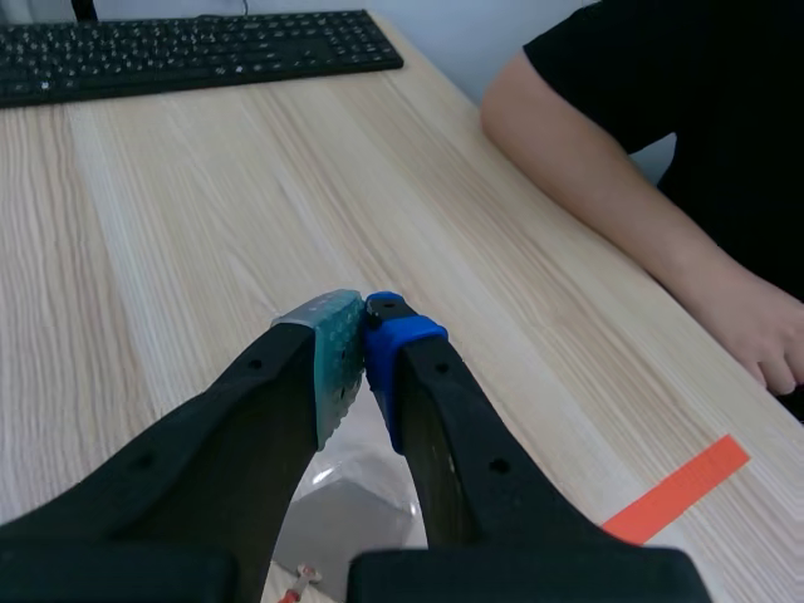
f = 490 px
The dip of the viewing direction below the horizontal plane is 51°.
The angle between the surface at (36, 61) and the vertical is 90°.
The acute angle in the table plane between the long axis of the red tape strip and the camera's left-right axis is 29°.
